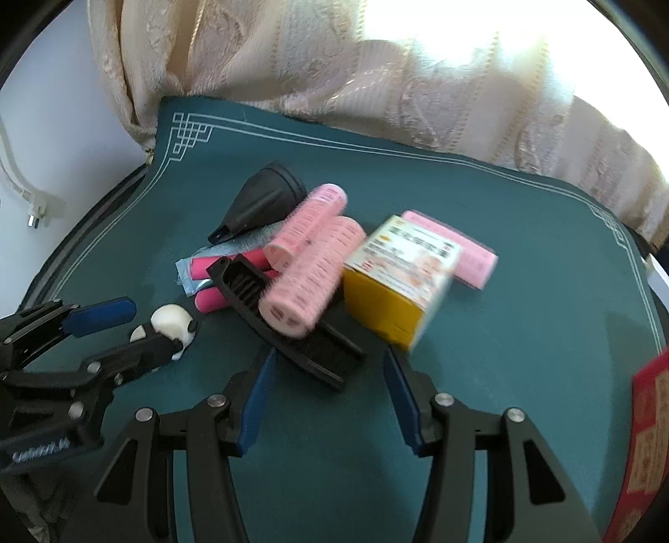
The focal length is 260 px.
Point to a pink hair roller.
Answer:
[309,275]

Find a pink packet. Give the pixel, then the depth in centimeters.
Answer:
(468, 251), 14.3 centimeters

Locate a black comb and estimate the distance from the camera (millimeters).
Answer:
(309,351), 119 millimeters

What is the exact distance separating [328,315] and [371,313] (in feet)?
0.100

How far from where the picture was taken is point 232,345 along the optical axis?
0.142 meters

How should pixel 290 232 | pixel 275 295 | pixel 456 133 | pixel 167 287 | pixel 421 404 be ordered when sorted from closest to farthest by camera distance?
pixel 421 404, pixel 275 295, pixel 290 232, pixel 167 287, pixel 456 133

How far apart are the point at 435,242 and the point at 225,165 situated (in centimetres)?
30.6

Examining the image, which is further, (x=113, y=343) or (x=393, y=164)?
(x=393, y=164)

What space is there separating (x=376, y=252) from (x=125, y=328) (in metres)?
0.192

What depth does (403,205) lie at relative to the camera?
21.7 cm

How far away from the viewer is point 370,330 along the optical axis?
0.461 feet

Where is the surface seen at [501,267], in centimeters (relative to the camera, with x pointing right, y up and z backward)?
(13.2, 1.3, -16.4)

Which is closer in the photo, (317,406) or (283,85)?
(317,406)

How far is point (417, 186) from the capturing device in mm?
237

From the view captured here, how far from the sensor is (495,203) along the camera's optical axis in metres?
0.216

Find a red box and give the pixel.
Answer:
[645,438]

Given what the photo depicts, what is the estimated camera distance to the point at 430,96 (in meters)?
0.217

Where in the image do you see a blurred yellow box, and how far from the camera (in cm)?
(392, 284), 10.7 cm

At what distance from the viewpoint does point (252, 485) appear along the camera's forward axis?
0.298 feet

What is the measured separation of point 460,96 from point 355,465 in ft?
1.158

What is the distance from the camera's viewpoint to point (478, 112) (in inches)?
8.82

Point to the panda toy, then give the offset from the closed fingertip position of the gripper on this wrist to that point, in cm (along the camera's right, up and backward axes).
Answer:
(172, 319), offset (-9.2, 1.6, 0.3)

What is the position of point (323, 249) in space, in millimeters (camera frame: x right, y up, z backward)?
(-3, 16, -121)
